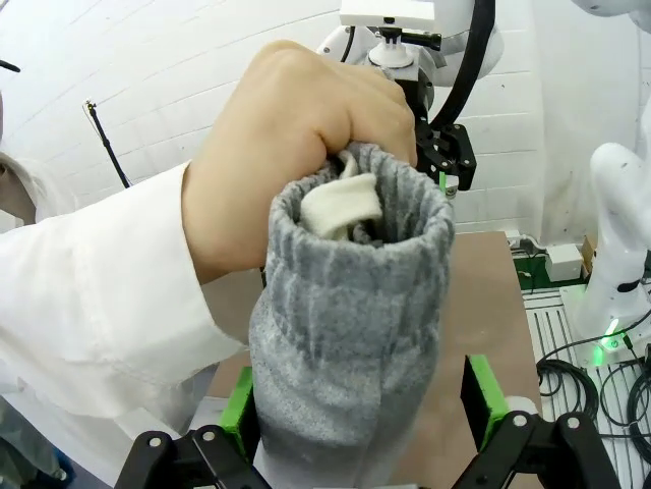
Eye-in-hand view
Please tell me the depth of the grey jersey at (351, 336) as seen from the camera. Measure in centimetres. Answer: It's 9.3 cm away.
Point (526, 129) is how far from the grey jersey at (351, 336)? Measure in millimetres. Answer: Close to 1801 mm.
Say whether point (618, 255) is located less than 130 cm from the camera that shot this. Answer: Yep.
